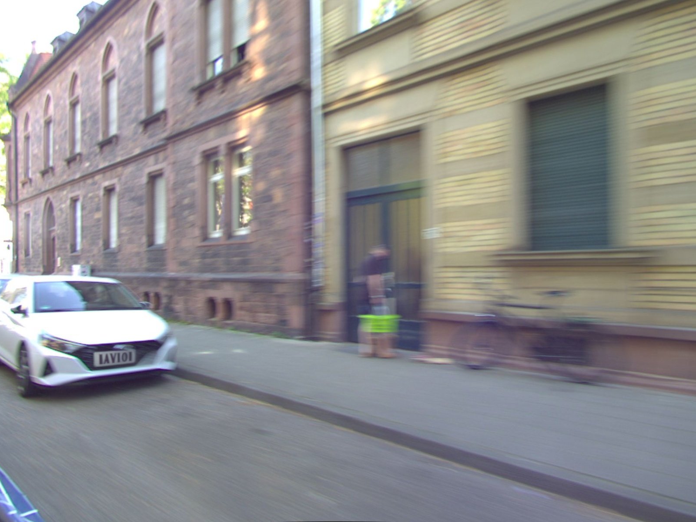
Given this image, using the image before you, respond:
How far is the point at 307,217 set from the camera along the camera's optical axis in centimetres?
798

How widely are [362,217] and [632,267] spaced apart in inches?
187

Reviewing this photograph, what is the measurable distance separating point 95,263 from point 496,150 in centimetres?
1417

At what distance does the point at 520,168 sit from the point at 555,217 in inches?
29.8

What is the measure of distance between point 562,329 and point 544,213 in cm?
153

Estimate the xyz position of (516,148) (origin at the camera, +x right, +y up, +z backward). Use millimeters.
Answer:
(2183, 1414, -5684)

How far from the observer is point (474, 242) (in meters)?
6.04

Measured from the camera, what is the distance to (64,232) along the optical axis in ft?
55.7

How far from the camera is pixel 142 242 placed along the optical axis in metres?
12.5

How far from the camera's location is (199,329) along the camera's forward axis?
9604 mm

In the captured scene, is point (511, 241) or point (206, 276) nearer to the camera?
point (511, 241)

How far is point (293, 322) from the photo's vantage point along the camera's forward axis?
7.90 metres

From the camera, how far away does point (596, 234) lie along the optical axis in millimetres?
5203

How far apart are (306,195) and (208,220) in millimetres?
3392

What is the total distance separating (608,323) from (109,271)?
14118 millimetres

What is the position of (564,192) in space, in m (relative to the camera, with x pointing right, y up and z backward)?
(2.68, 0.83, -5.45)

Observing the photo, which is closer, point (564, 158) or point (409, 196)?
point (564, 158)

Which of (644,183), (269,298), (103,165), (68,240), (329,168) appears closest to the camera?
(644,183)

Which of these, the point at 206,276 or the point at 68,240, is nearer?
the point at 206,276

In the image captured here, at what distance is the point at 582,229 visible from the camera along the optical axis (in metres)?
5.33

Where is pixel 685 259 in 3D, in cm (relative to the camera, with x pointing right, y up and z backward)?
(348, 2, -457)

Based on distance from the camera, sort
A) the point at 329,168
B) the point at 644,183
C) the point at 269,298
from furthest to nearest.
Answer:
1. the point at 269,298
2. the point at 329,168
3. the point at 644,183

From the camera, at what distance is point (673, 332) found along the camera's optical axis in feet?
14.9
